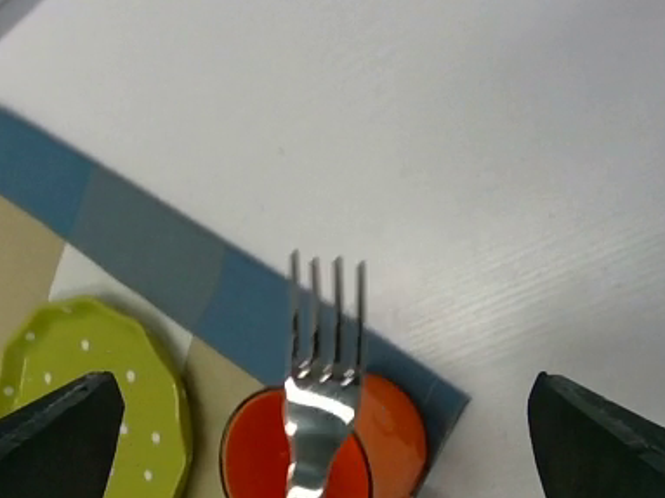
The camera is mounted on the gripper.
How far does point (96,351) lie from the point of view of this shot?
493 mm
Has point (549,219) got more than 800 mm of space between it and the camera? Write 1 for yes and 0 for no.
0
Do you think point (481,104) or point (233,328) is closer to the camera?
Point (481,104)
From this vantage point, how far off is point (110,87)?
505 mm
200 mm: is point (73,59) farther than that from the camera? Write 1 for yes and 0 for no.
1
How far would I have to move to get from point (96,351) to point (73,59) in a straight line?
222 mm
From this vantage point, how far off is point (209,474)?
449 mm
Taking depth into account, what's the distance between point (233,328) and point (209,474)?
101 mm
